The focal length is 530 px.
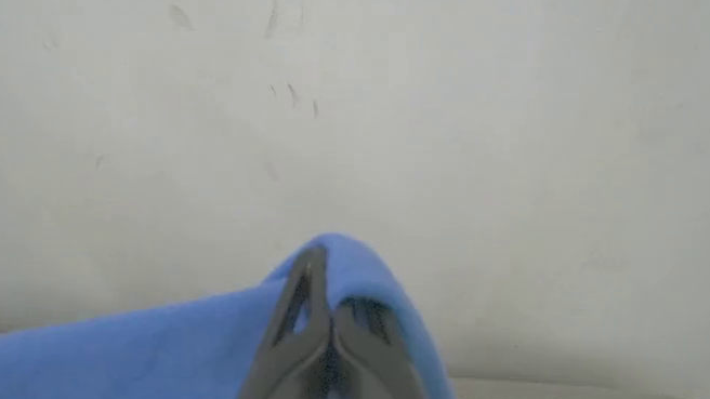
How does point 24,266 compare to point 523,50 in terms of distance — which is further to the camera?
point 24,266

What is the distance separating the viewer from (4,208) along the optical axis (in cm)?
46.7

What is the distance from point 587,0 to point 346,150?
0.628ft

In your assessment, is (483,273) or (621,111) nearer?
(621,111)

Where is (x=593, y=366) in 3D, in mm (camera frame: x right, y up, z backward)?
(265, -186, -604)

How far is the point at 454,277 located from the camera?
51.3 centimetres

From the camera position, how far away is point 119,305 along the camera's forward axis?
0.560 meters

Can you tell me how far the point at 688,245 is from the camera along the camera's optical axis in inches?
18.73

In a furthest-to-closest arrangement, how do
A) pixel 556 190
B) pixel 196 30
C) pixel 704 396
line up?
pixel 704 396 > pixel 556 190 > pixel 196 30

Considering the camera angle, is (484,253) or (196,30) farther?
(484,253)

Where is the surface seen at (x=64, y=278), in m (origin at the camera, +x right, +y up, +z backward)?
(-0.297, -0.081, -0.533)

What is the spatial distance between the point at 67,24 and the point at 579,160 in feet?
1.252

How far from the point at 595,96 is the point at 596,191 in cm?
9.2

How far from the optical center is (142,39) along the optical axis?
35.4cm

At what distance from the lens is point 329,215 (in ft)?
1.515

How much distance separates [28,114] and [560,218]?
43.6 centimetres

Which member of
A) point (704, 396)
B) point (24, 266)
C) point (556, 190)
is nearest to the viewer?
point (556, 190)

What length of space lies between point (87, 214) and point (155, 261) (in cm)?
7.7

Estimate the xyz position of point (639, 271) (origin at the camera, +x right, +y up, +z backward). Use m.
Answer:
(0.261, -0.067, -0.499)

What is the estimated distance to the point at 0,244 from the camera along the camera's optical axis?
0.501 meters

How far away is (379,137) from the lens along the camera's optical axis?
1.332ft

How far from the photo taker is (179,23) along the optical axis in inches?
13.64

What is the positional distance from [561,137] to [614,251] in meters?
0.144
